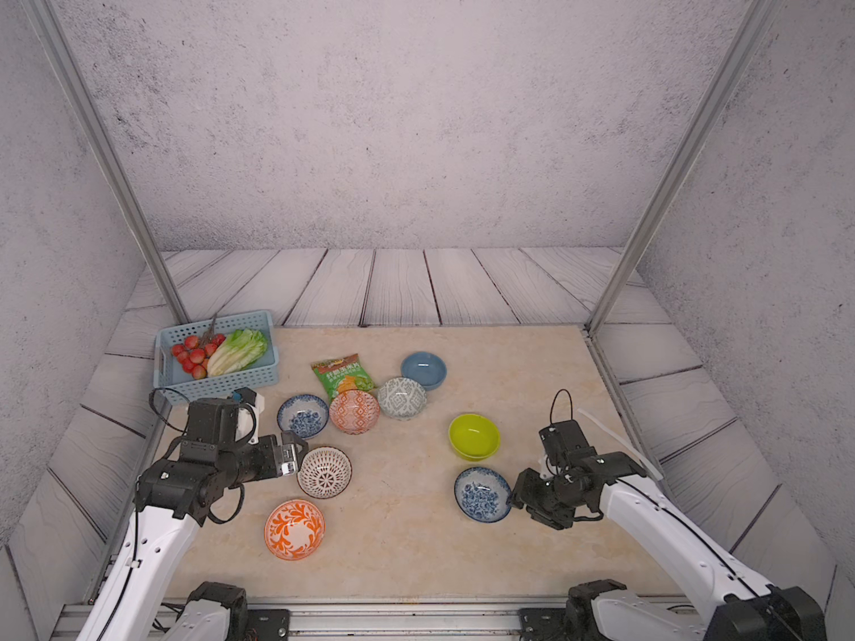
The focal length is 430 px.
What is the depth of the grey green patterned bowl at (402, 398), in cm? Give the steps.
Edges: (380, 387), (425, 409)
True span ≈ 12.1 cm
Span in the image = sqrt((425 - 380)^2 + (409 - 387)^2) = 50 px
Depth = focal length * true span / span in the image = 430 * 12.1 / 50 = 104.1 cm
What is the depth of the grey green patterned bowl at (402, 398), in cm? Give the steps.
Edges: (392, 417), (412, 379)
True span ≈ 10.6 cm
Span in the image = sqrt((412 - 392)^2 + (417 - 379)^2) = 43 px
Depth = focal length * true span / span in the image = 430 * 10.6 / 43 = 106.0 cm
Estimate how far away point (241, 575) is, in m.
0.818
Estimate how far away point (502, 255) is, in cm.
109.3
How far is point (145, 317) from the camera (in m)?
1.064
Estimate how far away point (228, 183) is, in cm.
95.6
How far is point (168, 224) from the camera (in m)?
1.028
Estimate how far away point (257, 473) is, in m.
0.645
